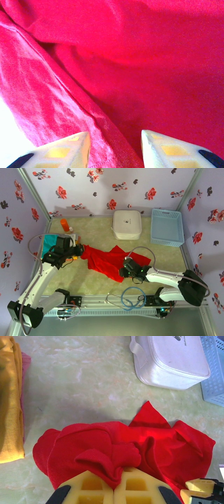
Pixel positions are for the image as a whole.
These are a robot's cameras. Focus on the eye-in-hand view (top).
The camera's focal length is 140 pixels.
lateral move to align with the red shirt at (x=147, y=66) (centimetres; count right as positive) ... +2.6
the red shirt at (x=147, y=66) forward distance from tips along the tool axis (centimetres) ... 3.6
